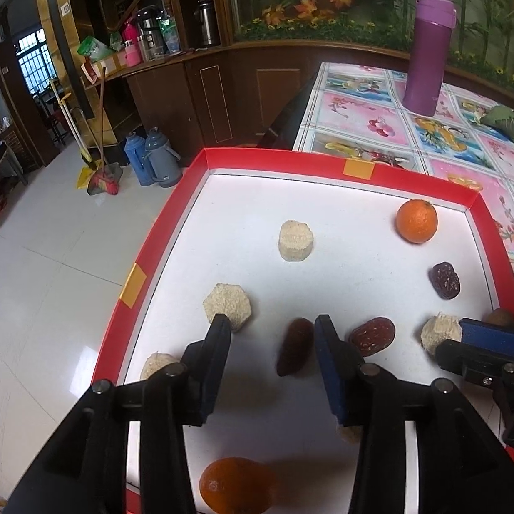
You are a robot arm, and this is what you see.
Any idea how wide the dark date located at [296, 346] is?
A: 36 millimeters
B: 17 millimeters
B: 17 millimeters
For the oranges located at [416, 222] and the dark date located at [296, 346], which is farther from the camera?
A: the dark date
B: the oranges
B: the oranges
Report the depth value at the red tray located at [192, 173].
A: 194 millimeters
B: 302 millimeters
A: 194 millimeters
